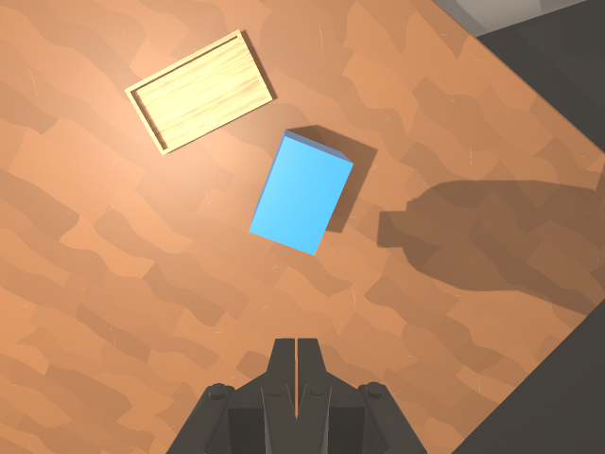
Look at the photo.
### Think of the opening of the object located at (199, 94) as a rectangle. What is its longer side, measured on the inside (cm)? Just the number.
9.0

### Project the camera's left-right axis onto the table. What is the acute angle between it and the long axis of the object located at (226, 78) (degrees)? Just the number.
26

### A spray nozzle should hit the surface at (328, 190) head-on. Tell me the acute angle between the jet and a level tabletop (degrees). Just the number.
90

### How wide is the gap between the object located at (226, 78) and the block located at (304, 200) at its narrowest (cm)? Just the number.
2.5

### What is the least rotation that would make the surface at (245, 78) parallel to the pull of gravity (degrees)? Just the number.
90

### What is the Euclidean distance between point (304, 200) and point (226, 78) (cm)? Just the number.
11.9

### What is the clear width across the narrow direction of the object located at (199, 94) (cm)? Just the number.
4.8

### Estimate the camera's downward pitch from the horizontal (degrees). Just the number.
73

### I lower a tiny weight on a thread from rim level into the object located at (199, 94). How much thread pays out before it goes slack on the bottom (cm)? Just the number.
1.0

